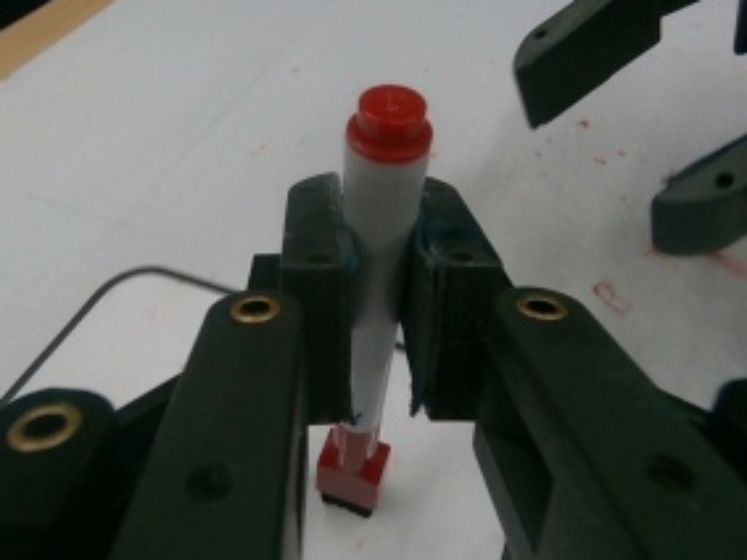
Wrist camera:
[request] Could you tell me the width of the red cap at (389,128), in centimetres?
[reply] To fit around the red cap at (389,128), the fingers should spread 1.2 cm.
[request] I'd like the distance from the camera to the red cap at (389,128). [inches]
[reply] The z-distance from the camera to the red cap at (389,128) is 3.1 in.
